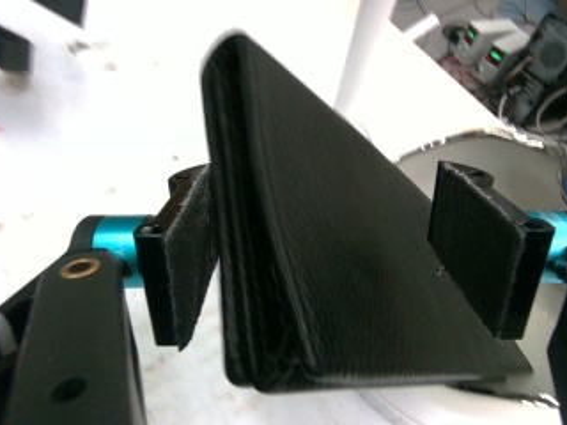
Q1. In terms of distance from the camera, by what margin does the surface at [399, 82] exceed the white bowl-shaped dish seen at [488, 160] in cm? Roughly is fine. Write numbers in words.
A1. Eighteen centimetres

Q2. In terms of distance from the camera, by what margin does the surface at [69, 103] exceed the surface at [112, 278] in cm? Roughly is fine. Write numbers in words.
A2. Twenty-five centimetres

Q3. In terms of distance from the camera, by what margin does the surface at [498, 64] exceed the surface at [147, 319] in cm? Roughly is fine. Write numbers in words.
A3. One hundred twenty-five centimetres

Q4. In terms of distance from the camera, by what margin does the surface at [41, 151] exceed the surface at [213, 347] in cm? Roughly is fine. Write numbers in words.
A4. Seven centimetres

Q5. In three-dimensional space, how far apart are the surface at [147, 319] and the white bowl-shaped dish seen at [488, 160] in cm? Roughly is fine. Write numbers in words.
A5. Twenty centimetres

